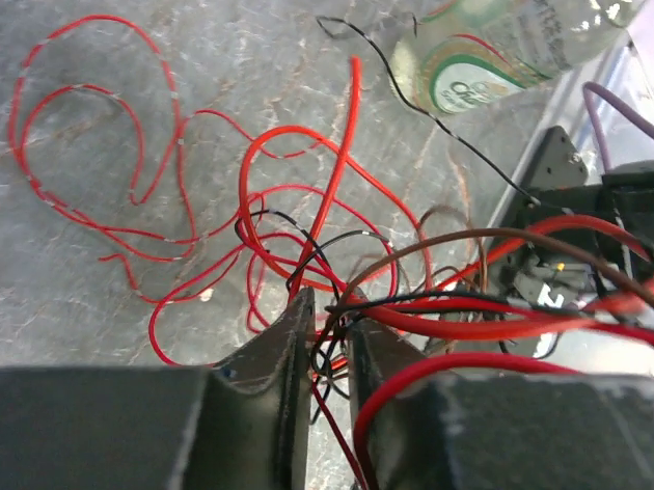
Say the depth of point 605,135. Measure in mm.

Approximately 433 mm.

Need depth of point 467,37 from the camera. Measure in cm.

About 21.7 cm.

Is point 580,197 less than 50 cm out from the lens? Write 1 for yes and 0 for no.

1

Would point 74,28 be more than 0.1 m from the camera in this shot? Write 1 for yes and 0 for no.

1

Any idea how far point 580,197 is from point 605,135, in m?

approx 0.192 m

